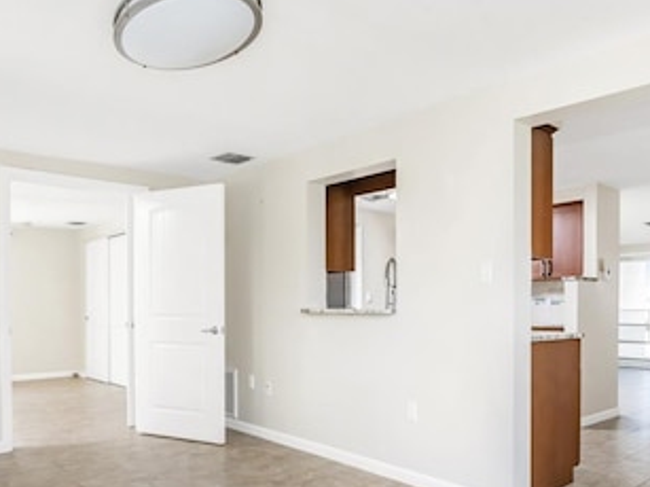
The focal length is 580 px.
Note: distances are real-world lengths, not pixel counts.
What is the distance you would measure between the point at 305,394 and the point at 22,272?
6.65 metres

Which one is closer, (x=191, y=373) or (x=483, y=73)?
(x=483, y=73)

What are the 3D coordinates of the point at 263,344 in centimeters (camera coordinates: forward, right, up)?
(501, -50, -88)

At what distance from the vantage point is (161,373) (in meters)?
5.14

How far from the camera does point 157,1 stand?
238 cm

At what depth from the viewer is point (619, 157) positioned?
459 cm

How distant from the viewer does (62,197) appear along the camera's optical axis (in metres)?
7.07

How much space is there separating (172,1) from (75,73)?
1193mm

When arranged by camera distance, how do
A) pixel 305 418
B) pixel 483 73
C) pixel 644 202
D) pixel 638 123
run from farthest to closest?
pixel 644 202, pixel 305 418, pixel 638 123, pixel 483 73

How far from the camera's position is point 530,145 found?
10.5ft

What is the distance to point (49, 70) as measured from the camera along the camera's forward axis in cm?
330

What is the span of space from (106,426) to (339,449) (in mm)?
2650

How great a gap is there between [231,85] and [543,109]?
65.8 inches

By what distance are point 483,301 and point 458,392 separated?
57 centimetres

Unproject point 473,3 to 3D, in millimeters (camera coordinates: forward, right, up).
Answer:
(2394, 606, 943)

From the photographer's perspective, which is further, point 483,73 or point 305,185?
point 305,185

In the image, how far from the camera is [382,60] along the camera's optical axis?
9.76 ft

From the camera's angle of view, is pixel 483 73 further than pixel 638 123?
No

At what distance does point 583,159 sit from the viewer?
15.3 ft

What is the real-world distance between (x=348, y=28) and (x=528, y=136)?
1.17m

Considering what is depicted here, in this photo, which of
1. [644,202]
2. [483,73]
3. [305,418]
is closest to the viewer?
[483,73]

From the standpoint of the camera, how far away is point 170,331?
513 centimetres

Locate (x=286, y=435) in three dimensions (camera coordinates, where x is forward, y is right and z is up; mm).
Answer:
(4627, -290, -1560)
